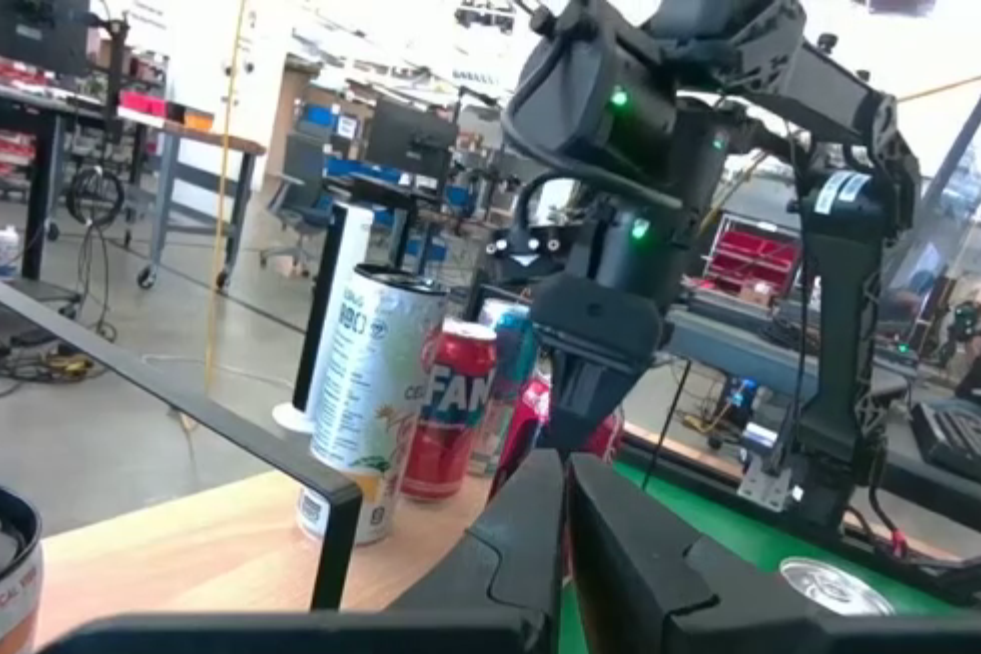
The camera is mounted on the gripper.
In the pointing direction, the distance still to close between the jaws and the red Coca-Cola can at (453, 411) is 298 mm.
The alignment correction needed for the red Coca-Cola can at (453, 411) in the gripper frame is 46 mm left and 119 mm down.
